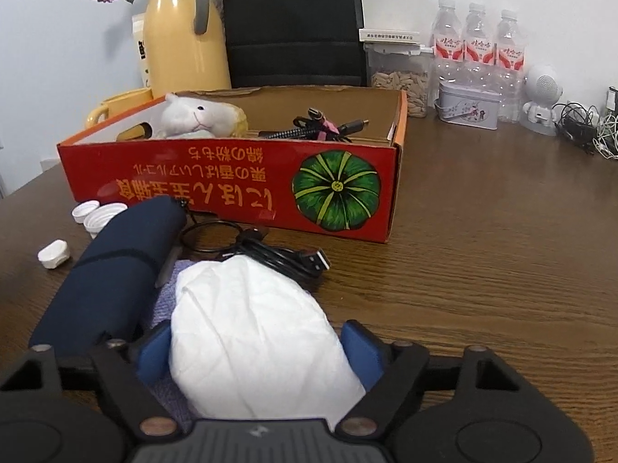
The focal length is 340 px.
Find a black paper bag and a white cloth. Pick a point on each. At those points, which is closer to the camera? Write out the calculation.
Black paper bag: at (294, 18), depth ≈ 50.0 cm
White cloth: at (255, 350), depth ≈ 11.7 cm
Depths: 11.7 < 50.0
Closer: white cloth
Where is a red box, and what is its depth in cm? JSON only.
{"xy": [337, 189], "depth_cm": 21.4}
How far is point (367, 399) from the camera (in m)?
0.07
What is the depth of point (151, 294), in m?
0.18
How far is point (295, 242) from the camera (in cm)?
23.8
